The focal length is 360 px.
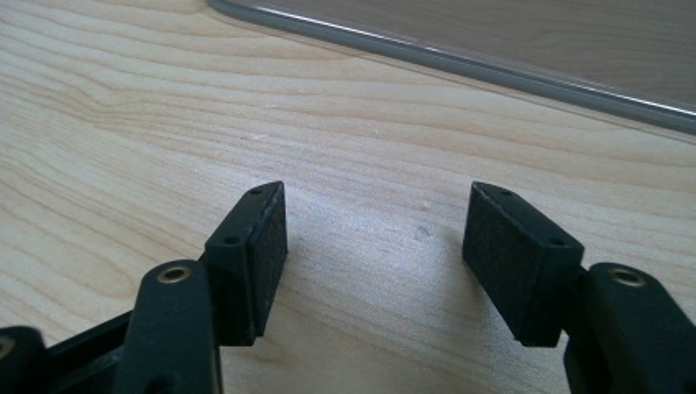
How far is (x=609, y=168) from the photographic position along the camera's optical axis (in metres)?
0.121

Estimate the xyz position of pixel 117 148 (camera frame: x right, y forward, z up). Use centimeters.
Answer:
(-8.3, 12.8, 1.7)

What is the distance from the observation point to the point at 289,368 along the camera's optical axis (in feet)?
0.302

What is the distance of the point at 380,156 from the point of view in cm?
12.5

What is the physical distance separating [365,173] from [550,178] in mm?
62

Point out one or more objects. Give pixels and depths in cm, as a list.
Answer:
- brown lid (526,41): 15.0 cm

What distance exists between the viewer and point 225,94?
0.463 feet

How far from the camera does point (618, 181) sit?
4.65 inches

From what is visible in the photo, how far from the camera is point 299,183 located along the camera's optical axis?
120mm

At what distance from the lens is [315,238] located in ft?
0.361

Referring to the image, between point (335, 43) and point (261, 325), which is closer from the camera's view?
point (261, 325)

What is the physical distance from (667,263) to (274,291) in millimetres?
113

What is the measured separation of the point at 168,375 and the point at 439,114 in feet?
0.390

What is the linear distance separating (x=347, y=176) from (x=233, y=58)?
0.077 metres

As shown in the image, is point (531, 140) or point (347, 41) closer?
point (531, 140)

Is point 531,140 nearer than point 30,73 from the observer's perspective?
Yes

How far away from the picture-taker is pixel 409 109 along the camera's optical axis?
0.445 feet

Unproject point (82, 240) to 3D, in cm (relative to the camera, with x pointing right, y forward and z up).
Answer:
(-8.3, 11.1, -1.4)
